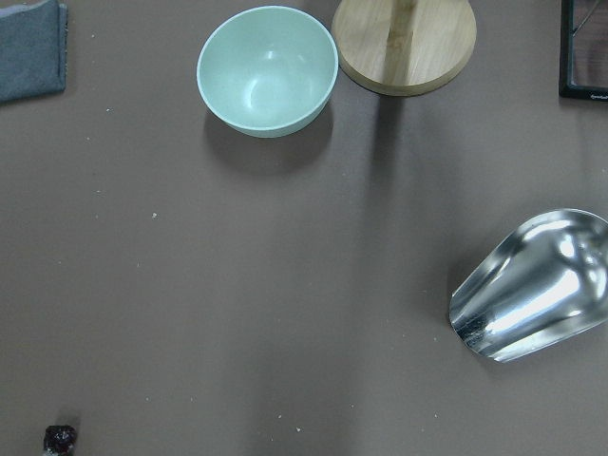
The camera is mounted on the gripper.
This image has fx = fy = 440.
Tell me if point (183, 131) is beyond 50 inches from the camera. Write 1 for yes and 0 for no. 0
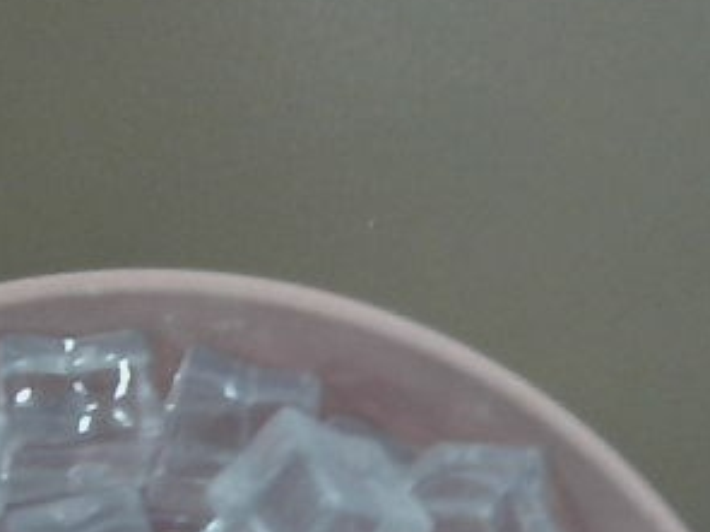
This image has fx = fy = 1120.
Tell me if point (167, 499) is beyond 20 inches from the camera. Write 1 for yes and 0 for no. 0
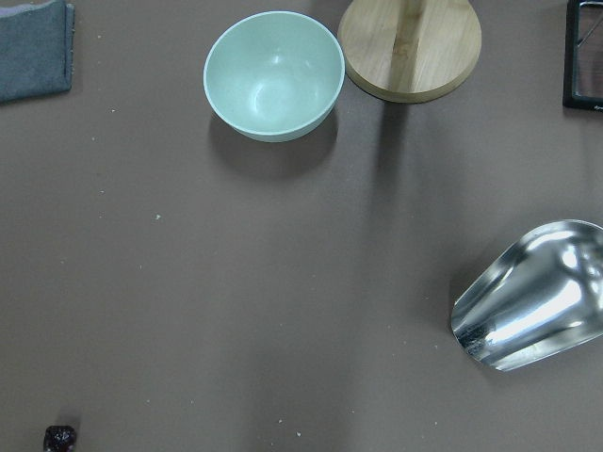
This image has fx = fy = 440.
Tell me if point (480, 115) is beyond 8 inches from the camera. Write 1 for yes and 0 for no. 1
